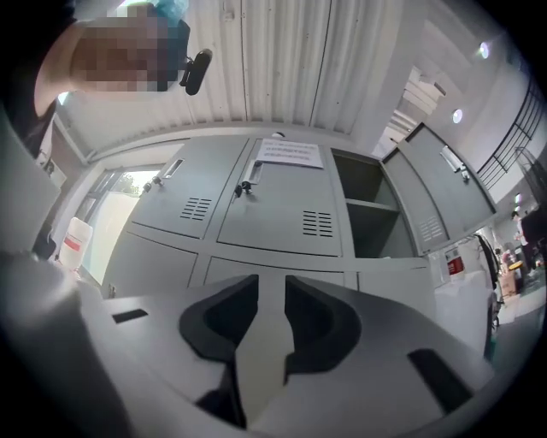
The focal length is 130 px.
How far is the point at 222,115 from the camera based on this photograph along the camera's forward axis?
124.6 centimetres

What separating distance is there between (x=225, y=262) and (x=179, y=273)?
0.325ft

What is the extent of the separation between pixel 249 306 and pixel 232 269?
156 millimetres

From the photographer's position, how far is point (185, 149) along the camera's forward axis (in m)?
0.432

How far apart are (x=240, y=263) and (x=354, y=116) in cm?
173.7

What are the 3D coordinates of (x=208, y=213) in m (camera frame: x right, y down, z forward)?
(-0.153, -0.005, 0.283)

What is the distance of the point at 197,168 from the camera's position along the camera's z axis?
14.35 inches

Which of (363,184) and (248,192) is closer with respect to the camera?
(248,192)

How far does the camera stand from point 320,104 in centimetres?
106.2

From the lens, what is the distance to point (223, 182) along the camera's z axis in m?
0.334

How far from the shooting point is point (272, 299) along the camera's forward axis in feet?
0.660

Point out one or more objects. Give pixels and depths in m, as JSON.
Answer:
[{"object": "paper notice", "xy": [289, 155], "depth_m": 0.406}]

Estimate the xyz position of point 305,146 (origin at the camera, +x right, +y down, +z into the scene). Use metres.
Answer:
(0.120, -0.257, 0.443)

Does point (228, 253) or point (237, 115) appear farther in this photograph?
point (237, 115)

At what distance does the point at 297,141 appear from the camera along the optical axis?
0.463 m

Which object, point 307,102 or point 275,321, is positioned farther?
point 307,102

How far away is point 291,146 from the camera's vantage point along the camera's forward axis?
436 mm

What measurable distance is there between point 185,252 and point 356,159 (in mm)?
663
